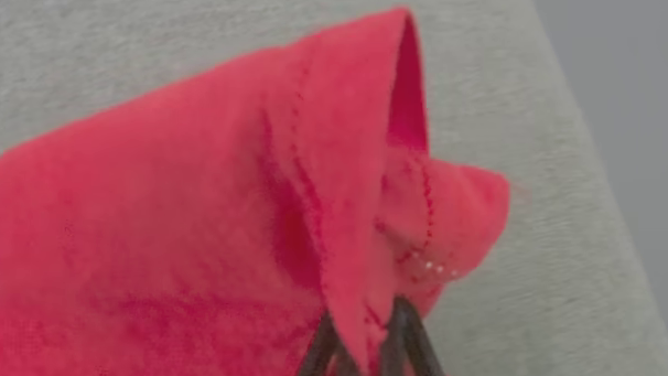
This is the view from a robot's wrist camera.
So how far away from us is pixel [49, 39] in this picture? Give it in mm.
233 millimeters
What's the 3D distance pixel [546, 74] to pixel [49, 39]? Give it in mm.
219 millimeters
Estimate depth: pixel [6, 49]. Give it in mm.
229 millimeters
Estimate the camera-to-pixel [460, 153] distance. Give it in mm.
236 millimeters
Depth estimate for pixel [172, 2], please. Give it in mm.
246 millimeters
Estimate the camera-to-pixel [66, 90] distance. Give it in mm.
223 millimeters
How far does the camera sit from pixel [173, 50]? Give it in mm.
236 millimeters
